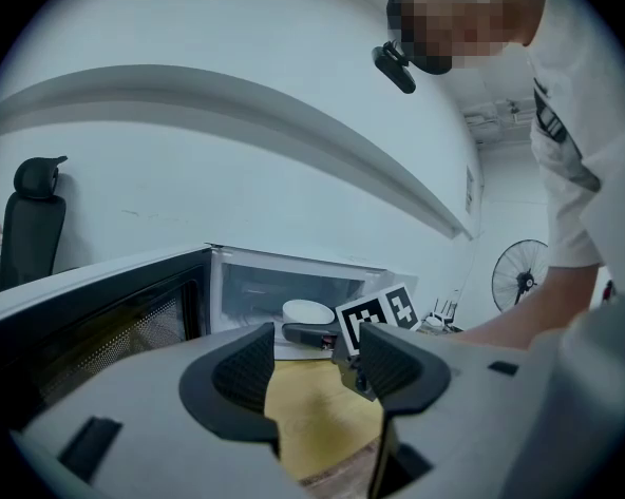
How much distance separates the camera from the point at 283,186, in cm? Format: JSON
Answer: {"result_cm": 65}
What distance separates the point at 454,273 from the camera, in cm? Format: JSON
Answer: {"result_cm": 170}
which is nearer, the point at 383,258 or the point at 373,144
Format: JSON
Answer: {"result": "point at 373,144"}
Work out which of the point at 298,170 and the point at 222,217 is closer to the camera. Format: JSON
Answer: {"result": "point at 222,217"}
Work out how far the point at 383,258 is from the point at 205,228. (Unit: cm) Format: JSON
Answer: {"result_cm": 101}
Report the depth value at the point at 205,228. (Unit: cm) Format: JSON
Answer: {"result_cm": 55}
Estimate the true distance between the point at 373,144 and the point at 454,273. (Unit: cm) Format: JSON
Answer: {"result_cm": 213}
